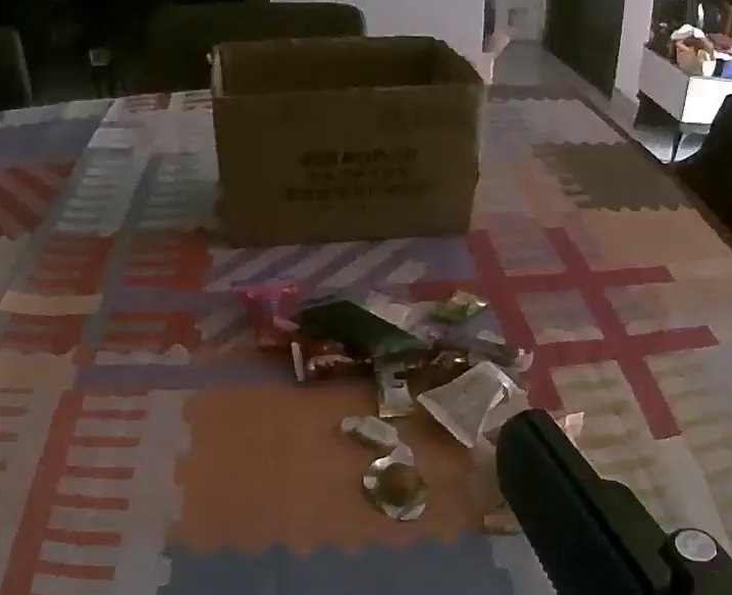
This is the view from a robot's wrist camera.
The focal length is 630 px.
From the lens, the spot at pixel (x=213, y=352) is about 46 centimeters away.
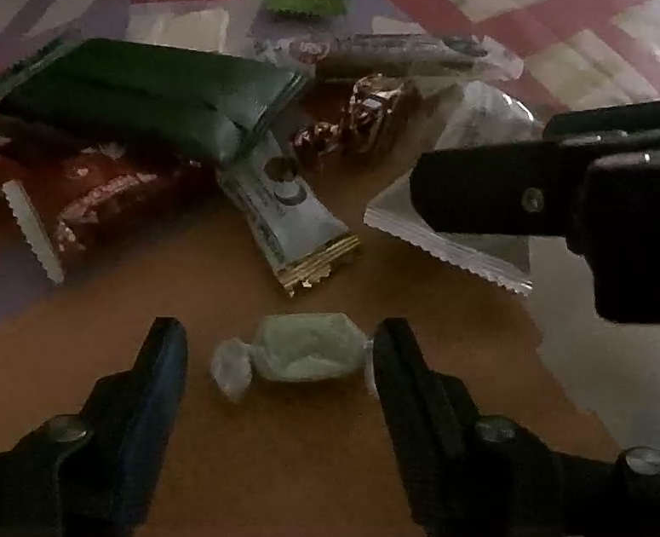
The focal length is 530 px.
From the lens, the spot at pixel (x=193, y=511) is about 11 centimeters away.
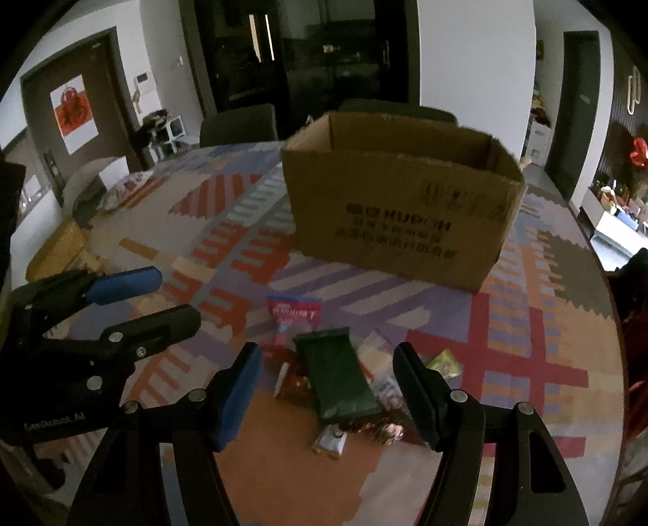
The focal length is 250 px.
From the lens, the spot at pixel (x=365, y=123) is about 29 centimeters away.
